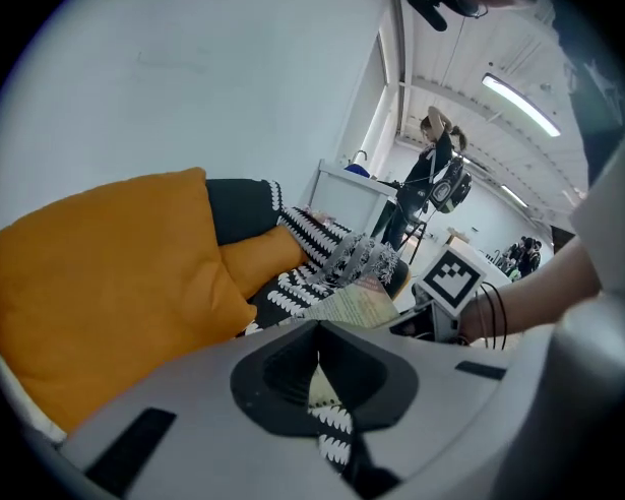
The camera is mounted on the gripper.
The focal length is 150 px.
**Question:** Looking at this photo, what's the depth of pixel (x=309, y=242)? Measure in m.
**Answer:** 0.583 metres.

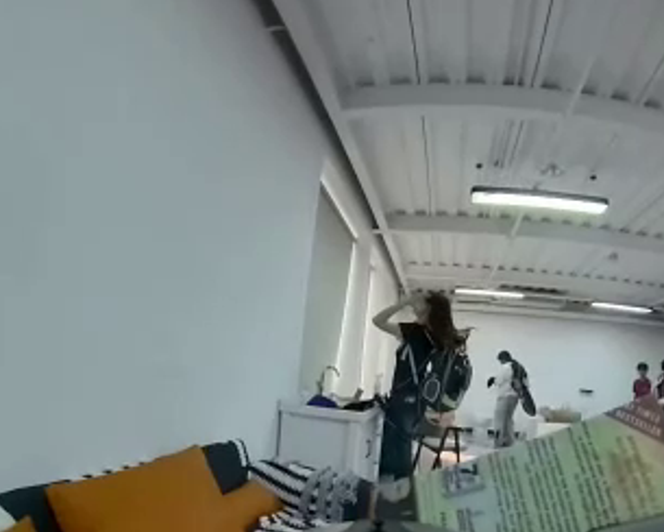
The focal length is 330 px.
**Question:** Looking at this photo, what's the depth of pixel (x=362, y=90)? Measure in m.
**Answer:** 2.255 metres.

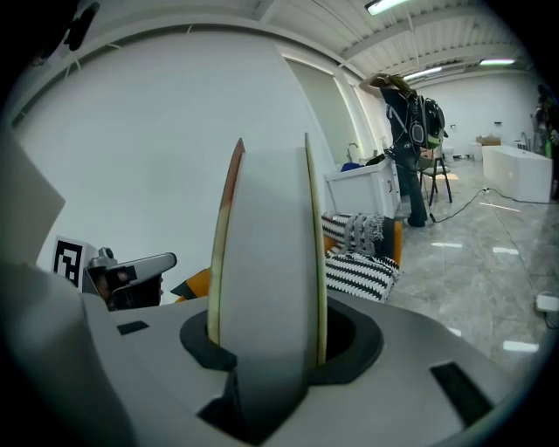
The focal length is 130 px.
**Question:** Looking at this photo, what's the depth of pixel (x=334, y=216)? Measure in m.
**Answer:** 0.822 metres.

